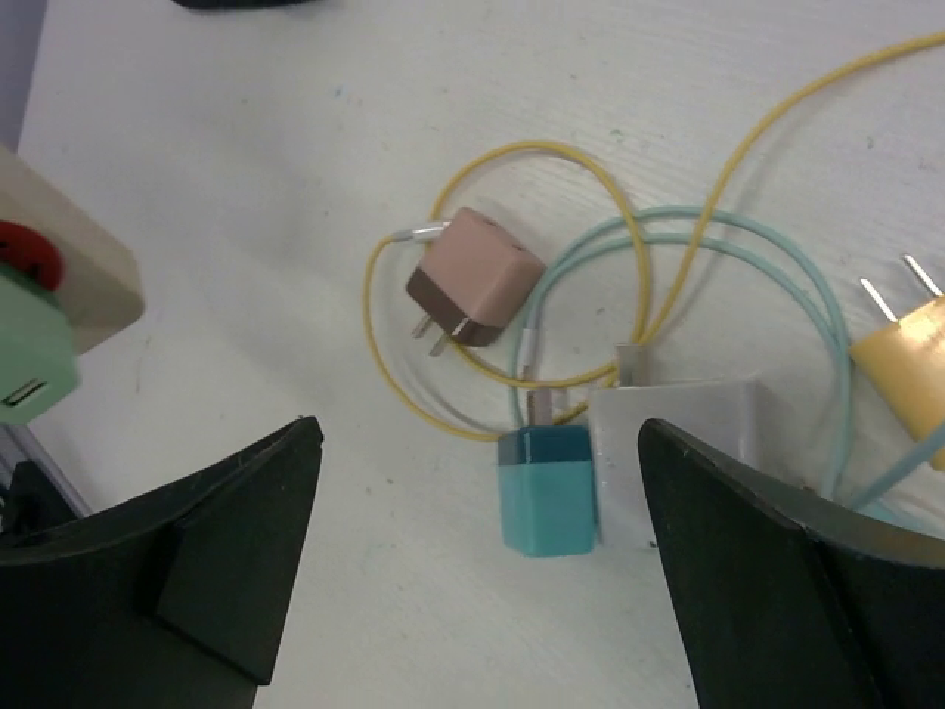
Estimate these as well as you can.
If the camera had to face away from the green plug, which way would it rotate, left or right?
Right.
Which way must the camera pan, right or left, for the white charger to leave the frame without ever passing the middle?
Left.
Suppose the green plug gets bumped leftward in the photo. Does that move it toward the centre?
No.
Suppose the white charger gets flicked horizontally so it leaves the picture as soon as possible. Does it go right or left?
Right.
